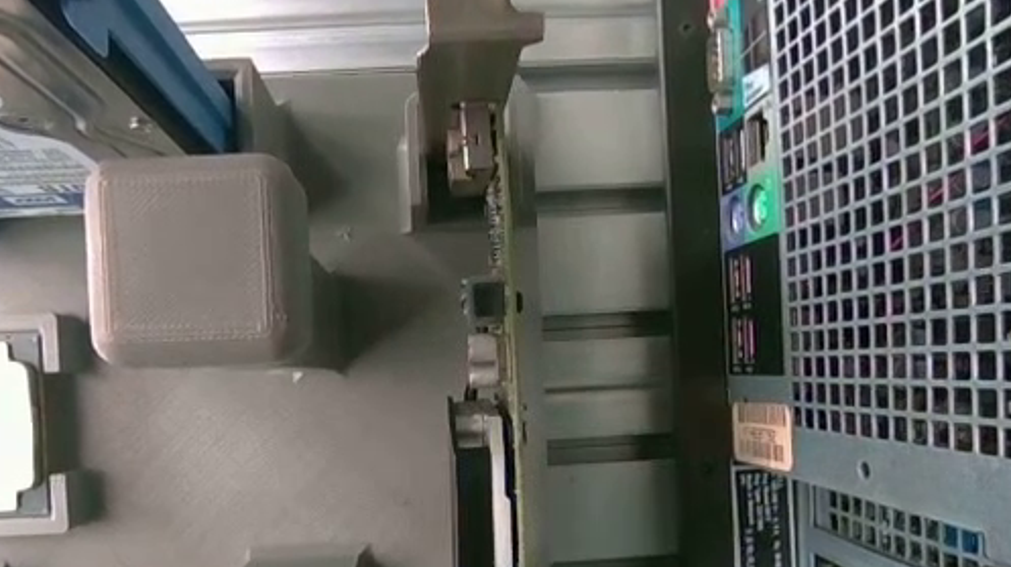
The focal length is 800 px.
Question: After a horizontal flip of the picture, would the gpu sit further to the left or right than the raised grey block @ (198, 257)?
Answer: left

Question: If a sideways scanning beam hits the raised grey block @ (198, 257) after the gpu, is it travelling toward the right or left?
Answer: left

Question: If a scanner read this picture from top to bottom, which of the raised grey block @ (198, 257) or the gpu would get scanned first?
Answer: the raised grey block

Question: If the arm reached for the image centre instead of the computer case @ (902, 210), which way would it need to shift to reach the computer case @ (902, 210), left or right?
Answer: right

